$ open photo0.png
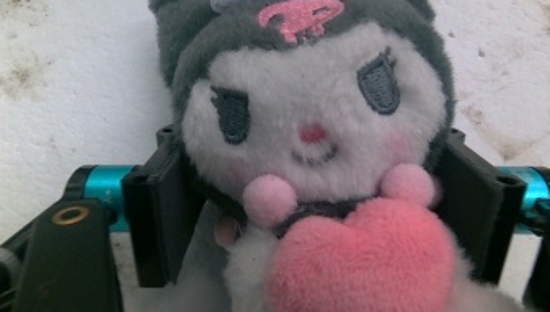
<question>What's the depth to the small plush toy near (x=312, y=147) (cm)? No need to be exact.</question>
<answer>~7 cm.</answer>
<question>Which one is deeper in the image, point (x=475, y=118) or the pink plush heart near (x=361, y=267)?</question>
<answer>Point (x=475, y=118).</answer>
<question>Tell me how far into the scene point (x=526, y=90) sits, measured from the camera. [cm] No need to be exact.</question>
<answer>~14 cm.</answer>
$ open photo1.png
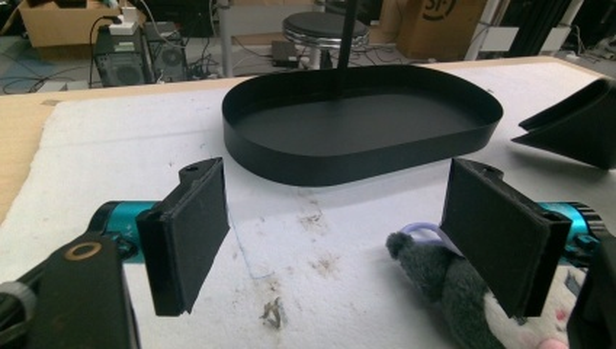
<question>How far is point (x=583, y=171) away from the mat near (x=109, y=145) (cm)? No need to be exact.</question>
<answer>~44 cm.</answer>
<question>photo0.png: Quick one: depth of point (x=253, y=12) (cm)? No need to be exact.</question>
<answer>~8 cm.</answer>
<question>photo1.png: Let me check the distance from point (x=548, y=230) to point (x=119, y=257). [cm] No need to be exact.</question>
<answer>~9 cm.</answer>
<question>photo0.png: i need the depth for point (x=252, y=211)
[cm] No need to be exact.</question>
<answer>~7 cm.</answer>
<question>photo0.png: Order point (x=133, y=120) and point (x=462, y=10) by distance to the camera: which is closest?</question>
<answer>Point (x=133, y=120).</answer>
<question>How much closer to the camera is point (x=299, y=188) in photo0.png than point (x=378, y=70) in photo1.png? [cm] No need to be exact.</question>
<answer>32 cm.</answer>
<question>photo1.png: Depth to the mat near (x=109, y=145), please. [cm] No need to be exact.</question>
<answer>~27 cm.</answer>
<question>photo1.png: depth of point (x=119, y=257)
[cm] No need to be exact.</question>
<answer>~6 cm.</answer>
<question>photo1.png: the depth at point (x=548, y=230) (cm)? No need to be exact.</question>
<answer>~7 cm.</answer>
